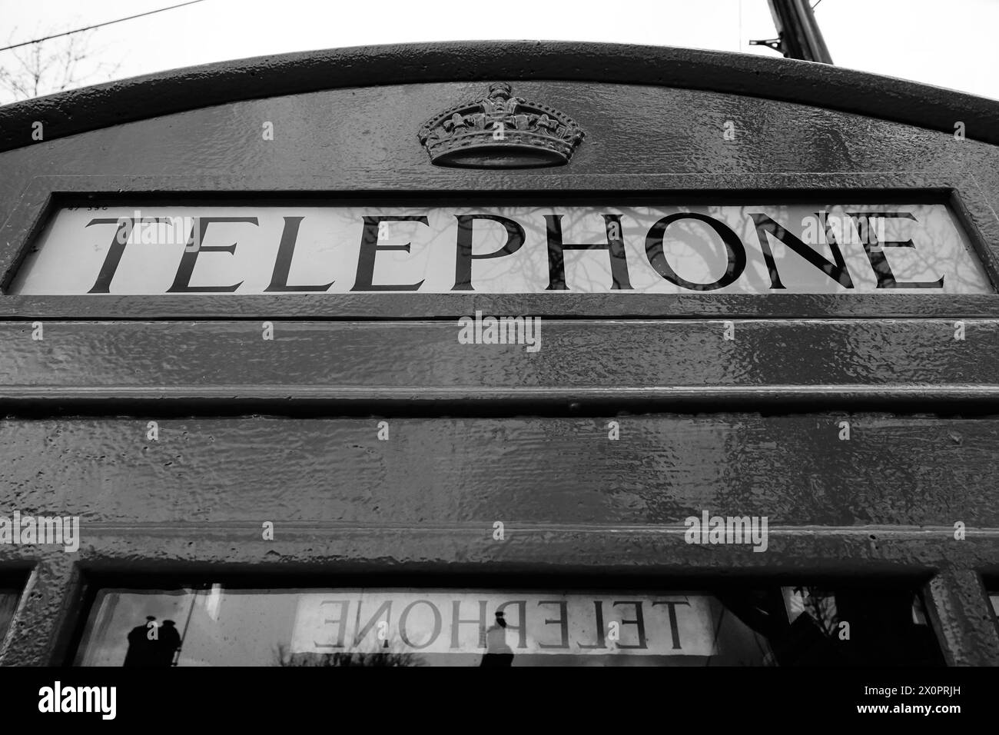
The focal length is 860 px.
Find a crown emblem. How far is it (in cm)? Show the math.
Position in the image: (499, 134)
Opposite edges: (419, 134), (583, 134)
Span in pixels = 583 - 419 = 164 px
True span ≈ 11.5 cm
Depth = focal length · true span / span in pixels = 860 · 11.5 / 164 = 60.3 cm
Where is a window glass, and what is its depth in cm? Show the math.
Position in the image: (500, 626)
Opposite edges: (87, 626), (926, 626)
Span in pixels = 926 - 87 = 839 px
True span ≈ 43.2 cm
Depth = focal length · true span / span in pixels = 860 · 43.2 / 839 = 44.3 cm
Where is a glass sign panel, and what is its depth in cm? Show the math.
Position in the image: (499, 251)
Opposite edges: (23, 265), (967, 251)
Span in pixels = √((967 - 23)² + (265 - 251)²) = 944 px
True span ≈ 61.9 cm
Depth = focal length · true span / span in pixels = 860 · 61.9 / 944 = 56.4 cm
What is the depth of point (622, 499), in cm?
47.2
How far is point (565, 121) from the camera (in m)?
0.61
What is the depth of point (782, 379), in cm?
51.3
